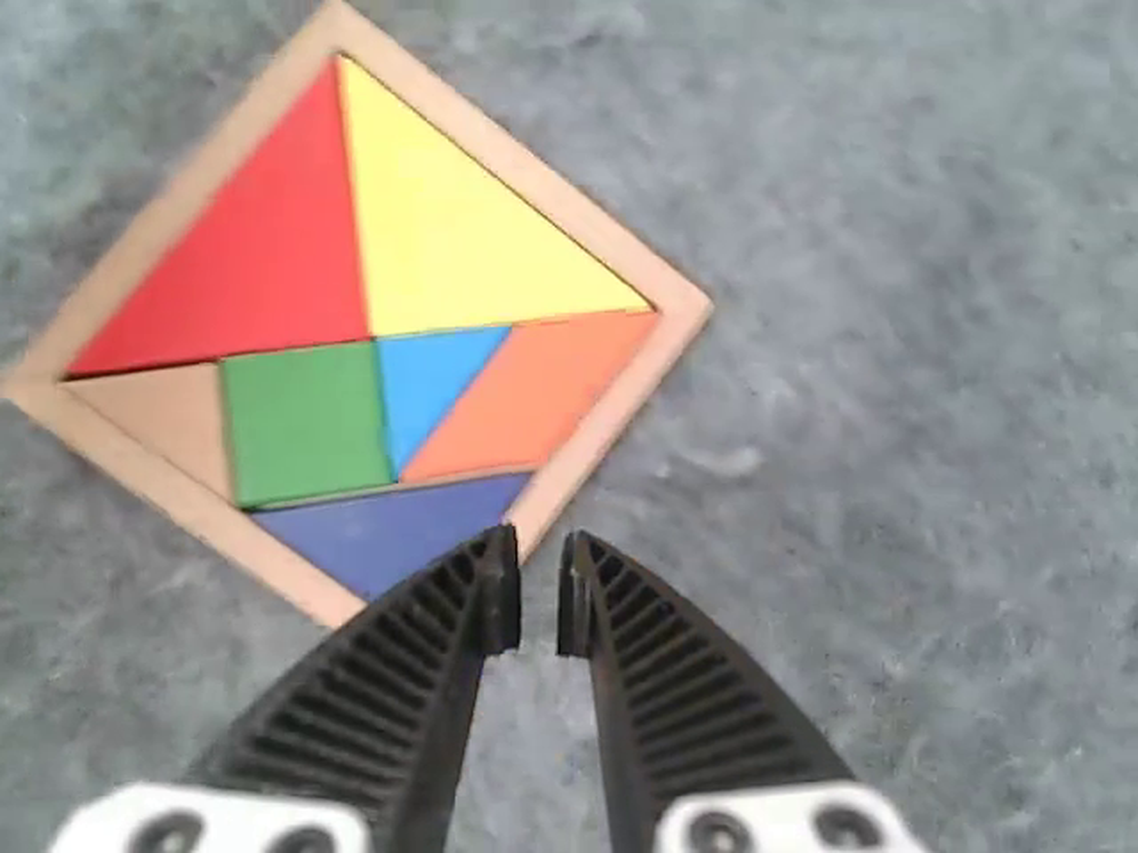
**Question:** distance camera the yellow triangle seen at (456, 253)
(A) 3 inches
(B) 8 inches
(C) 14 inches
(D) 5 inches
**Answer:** (B)

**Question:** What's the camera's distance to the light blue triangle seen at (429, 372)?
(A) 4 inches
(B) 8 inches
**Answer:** (B)

